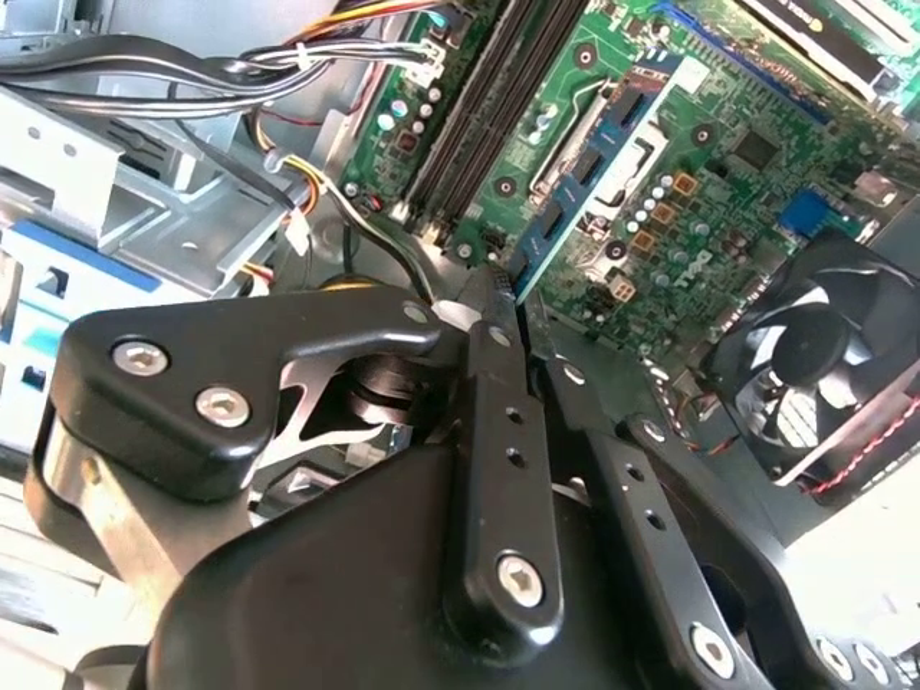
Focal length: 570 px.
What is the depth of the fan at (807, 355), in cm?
23.6
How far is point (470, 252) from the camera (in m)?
0.333
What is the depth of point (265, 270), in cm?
28.3
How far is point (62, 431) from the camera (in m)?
0.074
